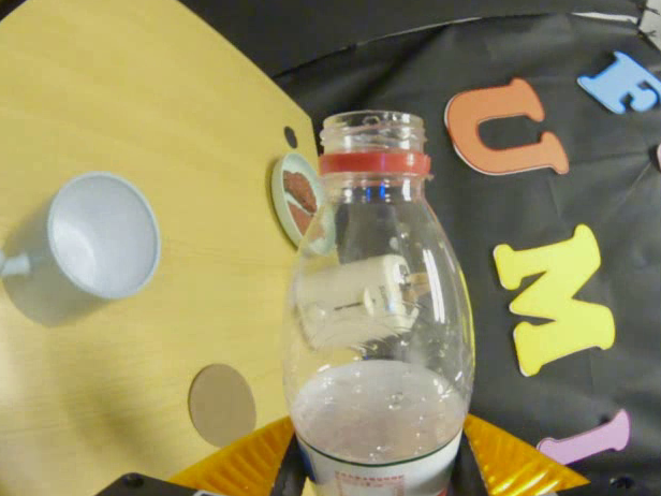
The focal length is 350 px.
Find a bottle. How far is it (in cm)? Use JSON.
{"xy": [380, 317], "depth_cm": 9.0}
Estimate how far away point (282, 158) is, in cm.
62.0
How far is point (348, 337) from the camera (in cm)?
9.2
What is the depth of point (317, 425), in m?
0.098
